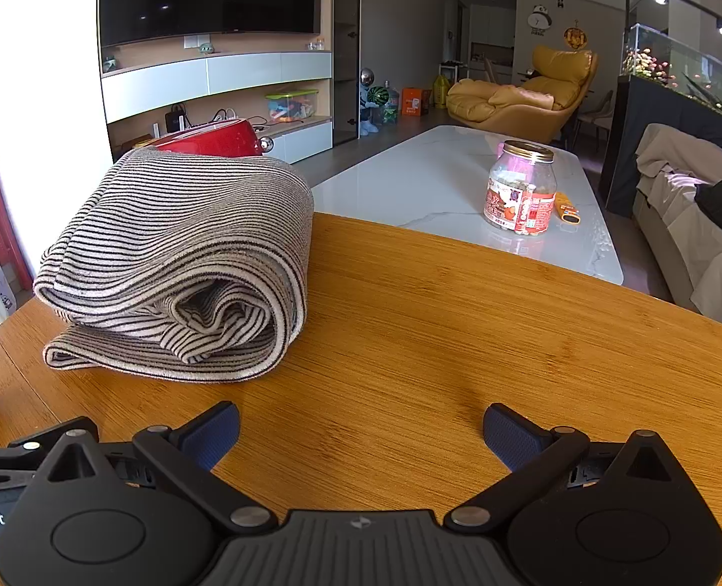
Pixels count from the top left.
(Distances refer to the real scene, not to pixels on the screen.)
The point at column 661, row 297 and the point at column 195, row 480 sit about 1647 millimetres from each other.
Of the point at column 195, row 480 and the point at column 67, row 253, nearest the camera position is the point at column 195, row 480.
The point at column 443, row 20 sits 4487 millimetres from the camera.
